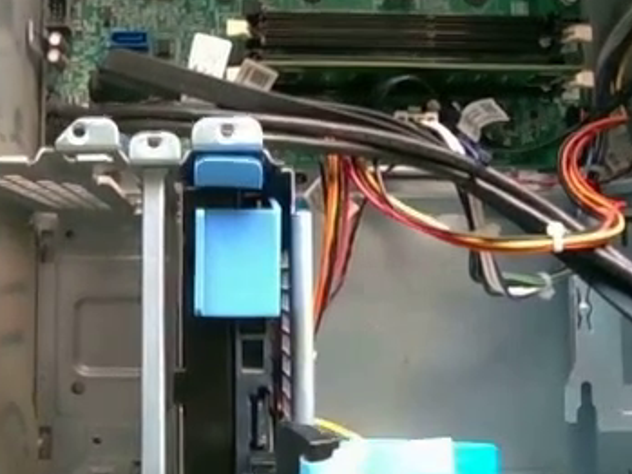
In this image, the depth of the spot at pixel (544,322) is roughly 13.8 in.
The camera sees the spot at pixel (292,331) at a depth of 7.2 in.
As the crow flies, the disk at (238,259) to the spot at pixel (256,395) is 1.3 in.
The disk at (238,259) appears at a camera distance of 6.8 in.
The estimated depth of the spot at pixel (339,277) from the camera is 13.0 in.
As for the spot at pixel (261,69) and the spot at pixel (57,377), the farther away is the spot at pixel (57,377).
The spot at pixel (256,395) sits 6.9 in from the camera.
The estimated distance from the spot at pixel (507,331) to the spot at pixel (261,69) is 6.9 in.
